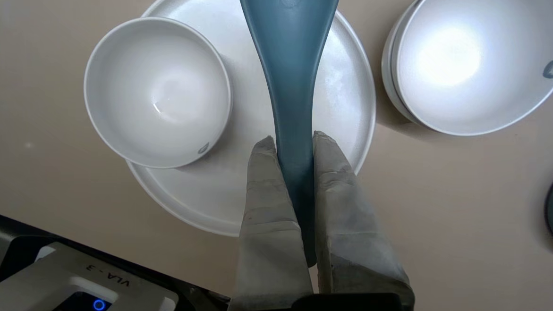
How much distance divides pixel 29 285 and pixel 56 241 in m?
0.089

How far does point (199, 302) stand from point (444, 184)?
353 millimetres

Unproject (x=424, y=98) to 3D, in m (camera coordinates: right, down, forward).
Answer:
(0.120, -0.046, 0.248)

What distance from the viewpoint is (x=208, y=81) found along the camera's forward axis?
0.264m

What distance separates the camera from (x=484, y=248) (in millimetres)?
316

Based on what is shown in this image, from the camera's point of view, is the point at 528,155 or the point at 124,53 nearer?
the point at 124,53

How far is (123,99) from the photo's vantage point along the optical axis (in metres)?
0.259

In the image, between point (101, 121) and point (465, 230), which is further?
point (465, 230)

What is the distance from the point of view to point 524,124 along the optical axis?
289mm

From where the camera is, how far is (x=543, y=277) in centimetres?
32.1

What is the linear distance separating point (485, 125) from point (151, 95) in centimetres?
28.0

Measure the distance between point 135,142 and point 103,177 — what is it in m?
0.095

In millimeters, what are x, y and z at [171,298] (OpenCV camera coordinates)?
(-148, 202, 421)

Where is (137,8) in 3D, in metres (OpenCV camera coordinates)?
(-0.131, -0.139, 0.286)

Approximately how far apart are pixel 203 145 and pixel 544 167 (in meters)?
0.328

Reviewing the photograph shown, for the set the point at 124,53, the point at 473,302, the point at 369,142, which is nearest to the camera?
the point at 124,53

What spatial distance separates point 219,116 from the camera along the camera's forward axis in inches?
10.48

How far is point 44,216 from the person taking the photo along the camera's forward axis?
339 millimetres

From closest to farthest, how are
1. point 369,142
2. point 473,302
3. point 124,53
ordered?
point 124,53 → point 369,142 → point 473,302

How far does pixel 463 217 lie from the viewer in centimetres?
31.0

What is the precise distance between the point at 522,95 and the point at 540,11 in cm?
5.8

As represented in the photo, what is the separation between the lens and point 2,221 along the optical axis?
382mm

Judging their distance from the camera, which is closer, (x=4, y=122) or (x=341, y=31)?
(x=341, y=31)
